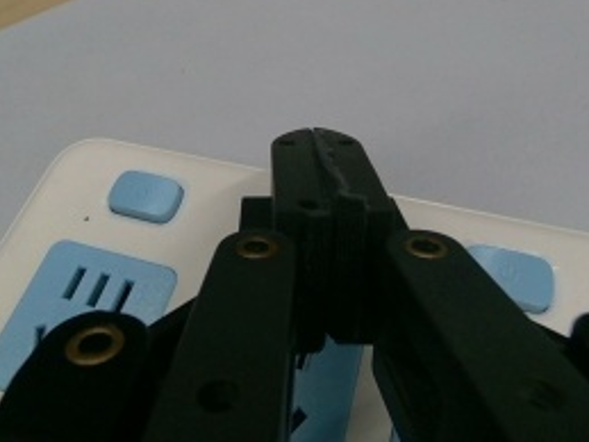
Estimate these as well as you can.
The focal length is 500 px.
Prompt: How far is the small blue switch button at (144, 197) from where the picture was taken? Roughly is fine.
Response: 12 centimetres

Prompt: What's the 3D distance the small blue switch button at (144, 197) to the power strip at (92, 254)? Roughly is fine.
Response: 2 centimetres

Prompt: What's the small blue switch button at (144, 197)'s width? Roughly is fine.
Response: 1 centimetre

